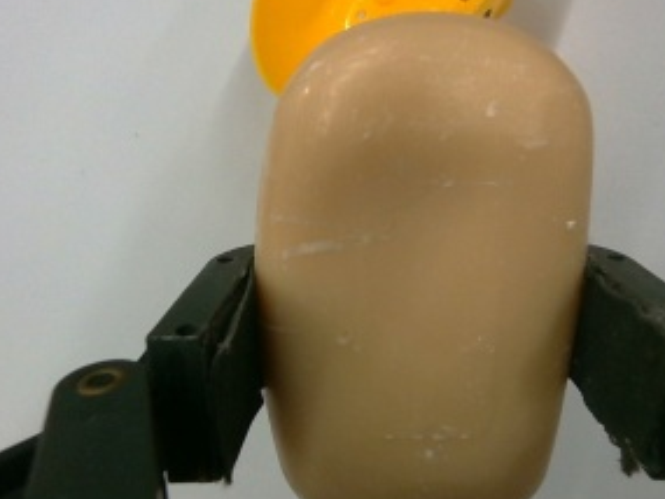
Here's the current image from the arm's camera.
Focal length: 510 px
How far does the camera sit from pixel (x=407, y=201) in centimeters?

~7.7 cm

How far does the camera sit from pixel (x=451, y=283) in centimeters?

~7.8 cm

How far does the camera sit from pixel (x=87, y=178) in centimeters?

~23.9 cm

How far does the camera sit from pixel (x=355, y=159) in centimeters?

~7.6 cm

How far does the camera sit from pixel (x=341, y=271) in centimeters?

~8.0 cm

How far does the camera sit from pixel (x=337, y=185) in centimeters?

~7.8 cm

